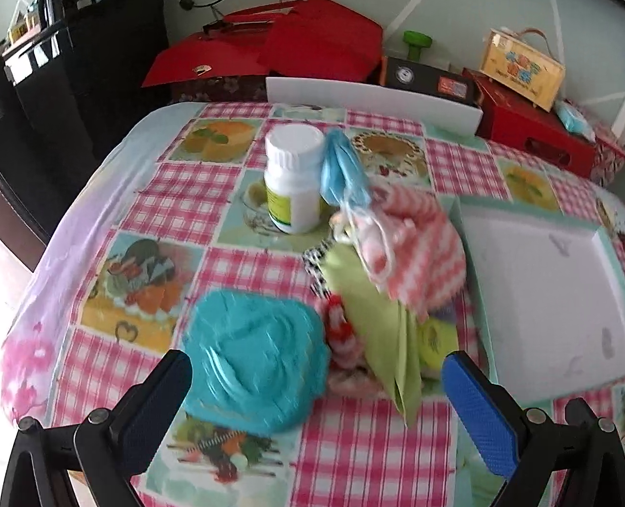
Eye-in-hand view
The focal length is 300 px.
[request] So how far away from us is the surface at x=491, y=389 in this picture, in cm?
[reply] about 7.2 cm
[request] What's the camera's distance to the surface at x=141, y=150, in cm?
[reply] about 38.6 cm
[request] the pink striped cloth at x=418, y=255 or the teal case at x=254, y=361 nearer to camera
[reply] the teal case
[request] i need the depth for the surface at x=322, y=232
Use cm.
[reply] about 30.5 cm
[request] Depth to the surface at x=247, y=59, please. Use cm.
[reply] about 48.9 cm
